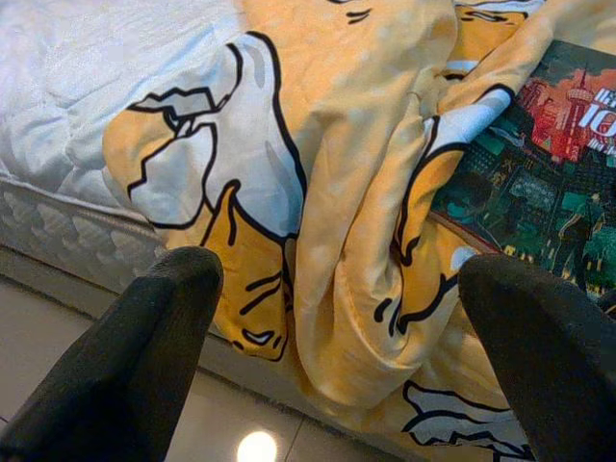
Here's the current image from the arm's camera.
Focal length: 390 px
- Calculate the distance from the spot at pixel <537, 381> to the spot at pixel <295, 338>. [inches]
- Best guess: 11.2 inches.
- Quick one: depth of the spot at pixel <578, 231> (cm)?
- That's 24.7 centimeters.
